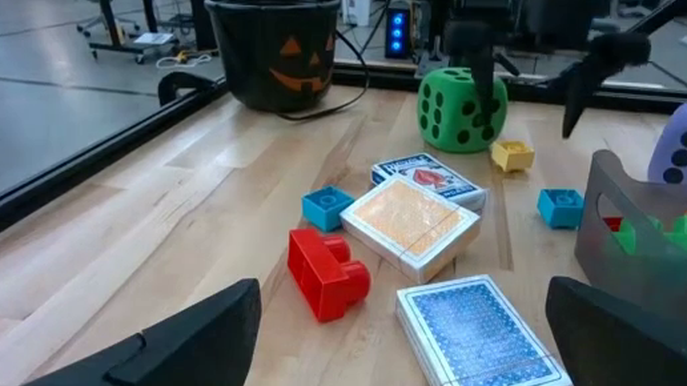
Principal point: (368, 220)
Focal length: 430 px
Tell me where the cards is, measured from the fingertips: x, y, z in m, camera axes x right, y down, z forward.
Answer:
(0.055, 0.054, 0.132)
